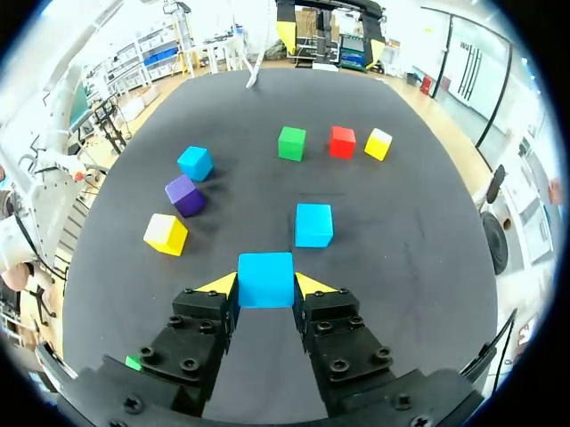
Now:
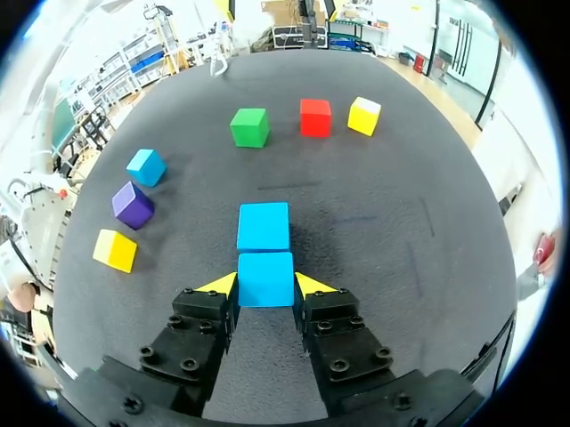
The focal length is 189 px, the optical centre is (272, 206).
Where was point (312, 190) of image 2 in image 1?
[339, 199]
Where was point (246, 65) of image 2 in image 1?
[274, 80]
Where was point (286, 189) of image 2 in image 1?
[320, 196]
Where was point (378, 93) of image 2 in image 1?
[390, 123]
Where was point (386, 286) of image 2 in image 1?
[390, 271]
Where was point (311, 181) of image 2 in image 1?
[338, 192]
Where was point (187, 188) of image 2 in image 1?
[237, 187]
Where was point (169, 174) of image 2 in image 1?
[216, 173]
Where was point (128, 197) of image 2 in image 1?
[187, 187]
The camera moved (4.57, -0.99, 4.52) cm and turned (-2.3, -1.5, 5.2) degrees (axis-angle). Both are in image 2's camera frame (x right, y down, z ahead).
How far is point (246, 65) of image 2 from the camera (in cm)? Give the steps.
In image 1: (274, 80)
Lens distortion: too large to triangulate
Depth by eye ≈ 34.3 cm
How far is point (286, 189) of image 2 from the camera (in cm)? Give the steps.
In image 1: (320, 196)
Lens distortion: small
With the camera's turn undone = (320, 196) rotated by (2.3, 1.5, -5.2) degrees = (324, 184)
Parallax in x = 324 - 286 = 38 px
Pixels from centre = 324 - 272 = 52 px
Depth = (focal length × move right - pixels from centre × move ahead) / parallax = (189 × 4.57 - 52 × 4.52) / 38 = (863.73 - 235.04) / 38 = 628.69 / 38 = 16.5 cm
